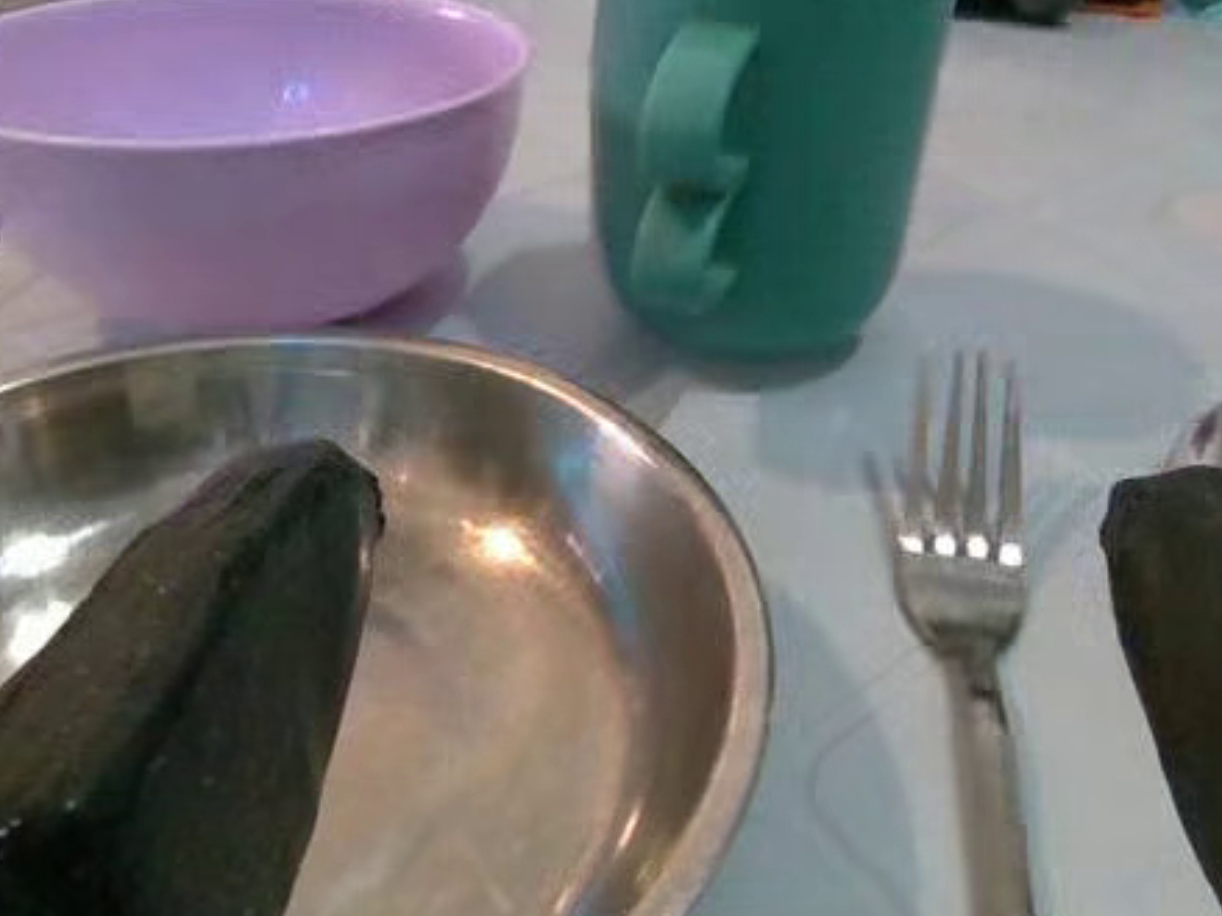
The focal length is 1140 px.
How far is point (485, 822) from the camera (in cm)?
16.5
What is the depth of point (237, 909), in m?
0.072
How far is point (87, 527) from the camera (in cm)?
20.5
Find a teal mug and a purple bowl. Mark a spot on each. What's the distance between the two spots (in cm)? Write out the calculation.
Teal mug: pixel (772, 37), depth ≈ 21.5 cm
Purple bowl: pixel (215, 154), depth ≈ 21.6 cm
Offset across the image ≈ 10.8 cm
Depth offset = 21.6 - 21.5 = 0.1 cm
Distance = sqrt(offset across the image^2 + depth offset^2) = sqrt(10.8^2 + 0.1^2) = 10.8 cm
